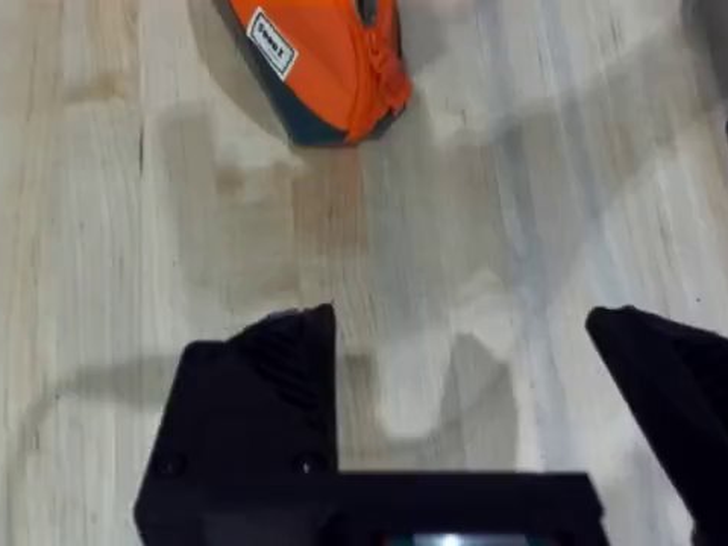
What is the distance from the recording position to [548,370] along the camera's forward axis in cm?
34.7

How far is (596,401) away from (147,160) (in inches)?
12.34

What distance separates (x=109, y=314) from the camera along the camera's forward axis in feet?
1.013

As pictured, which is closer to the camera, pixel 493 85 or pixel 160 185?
pixel 160 185

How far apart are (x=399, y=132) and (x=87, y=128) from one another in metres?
0.196

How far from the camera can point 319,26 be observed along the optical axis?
0.293m

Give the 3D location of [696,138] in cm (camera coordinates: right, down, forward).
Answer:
(23.8, -9.6, 40.8)

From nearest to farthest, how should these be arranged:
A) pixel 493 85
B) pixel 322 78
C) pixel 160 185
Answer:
pixel 322 78 → pixel 160 185 → pixel 493 85

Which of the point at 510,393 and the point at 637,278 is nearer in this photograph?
the point at 510,393

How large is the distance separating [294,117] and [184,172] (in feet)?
0.251

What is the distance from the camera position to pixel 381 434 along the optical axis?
0.320 metres

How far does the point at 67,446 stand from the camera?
28.9cm

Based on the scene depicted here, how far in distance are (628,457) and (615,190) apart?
17.4 centimetres

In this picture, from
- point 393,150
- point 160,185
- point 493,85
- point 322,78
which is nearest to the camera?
point 322,78

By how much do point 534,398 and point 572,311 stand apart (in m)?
0.062

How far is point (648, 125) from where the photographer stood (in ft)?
1.323

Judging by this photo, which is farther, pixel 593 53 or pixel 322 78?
pixel 593 53

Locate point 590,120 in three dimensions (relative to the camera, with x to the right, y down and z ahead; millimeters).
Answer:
(158, -107, 396)

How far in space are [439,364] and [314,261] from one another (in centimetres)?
9.8

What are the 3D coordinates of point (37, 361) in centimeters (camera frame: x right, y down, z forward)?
(-18.0, 4.9, 29.6)

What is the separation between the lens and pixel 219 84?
0.353 metres

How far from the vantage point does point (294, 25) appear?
11.87 inches

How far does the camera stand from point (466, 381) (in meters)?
0.336
